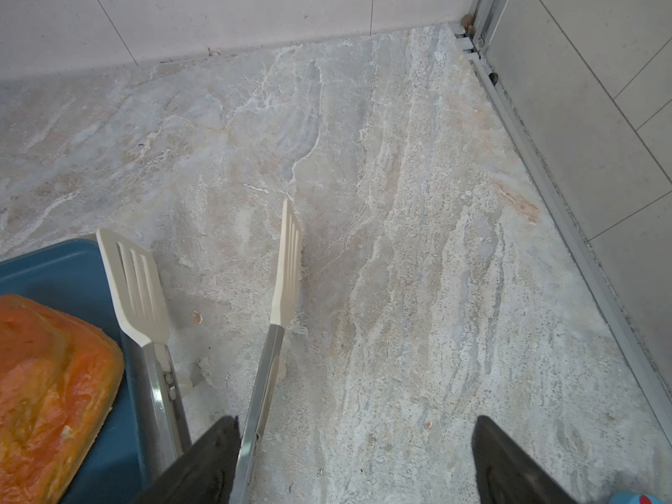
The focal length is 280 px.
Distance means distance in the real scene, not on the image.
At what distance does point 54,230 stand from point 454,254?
1.218 ft

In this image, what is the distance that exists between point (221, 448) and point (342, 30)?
0.46 meters

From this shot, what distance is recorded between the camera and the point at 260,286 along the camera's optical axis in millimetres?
249

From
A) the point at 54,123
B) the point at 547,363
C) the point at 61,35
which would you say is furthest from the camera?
the point at 61,35

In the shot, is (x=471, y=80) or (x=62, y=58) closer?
(x=471, y=80)

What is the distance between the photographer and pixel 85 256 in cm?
26.0

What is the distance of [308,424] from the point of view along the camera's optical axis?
0.20 meters

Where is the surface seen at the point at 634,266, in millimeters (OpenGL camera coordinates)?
(292, -14, -263)

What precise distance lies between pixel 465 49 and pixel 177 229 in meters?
0.42

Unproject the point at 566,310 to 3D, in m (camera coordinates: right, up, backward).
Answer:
(0.200, -0.048, -0.234)

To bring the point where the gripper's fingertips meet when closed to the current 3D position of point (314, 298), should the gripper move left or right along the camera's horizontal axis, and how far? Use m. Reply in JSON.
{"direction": "left", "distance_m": 0.022}

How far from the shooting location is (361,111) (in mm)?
329

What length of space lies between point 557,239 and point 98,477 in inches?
16.12

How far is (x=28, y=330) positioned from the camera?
0.20m

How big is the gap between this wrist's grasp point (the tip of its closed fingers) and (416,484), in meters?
0.15

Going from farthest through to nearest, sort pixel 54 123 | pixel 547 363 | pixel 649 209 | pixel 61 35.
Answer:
pixel 61 35
pixel 54 123
pixel 649 209
pixel 547 363

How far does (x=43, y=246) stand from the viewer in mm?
270

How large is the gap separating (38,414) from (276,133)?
0.930 feet

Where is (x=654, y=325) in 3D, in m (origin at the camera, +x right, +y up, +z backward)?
(0.303, -0.065, -0.251)

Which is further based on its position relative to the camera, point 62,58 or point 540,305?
point 62,58

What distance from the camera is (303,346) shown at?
0.748 ft

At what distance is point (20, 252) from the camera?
0.880 ft

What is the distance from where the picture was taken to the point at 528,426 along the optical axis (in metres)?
0.20

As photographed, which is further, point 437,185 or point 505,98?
point 505,98

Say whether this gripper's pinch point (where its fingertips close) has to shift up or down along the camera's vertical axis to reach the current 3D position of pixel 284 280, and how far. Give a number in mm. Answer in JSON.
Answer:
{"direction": "up", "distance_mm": 37}

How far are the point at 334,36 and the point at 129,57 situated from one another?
0.26m

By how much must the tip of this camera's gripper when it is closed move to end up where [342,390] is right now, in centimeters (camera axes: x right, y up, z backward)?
(0.2, -4.4, -12.4)
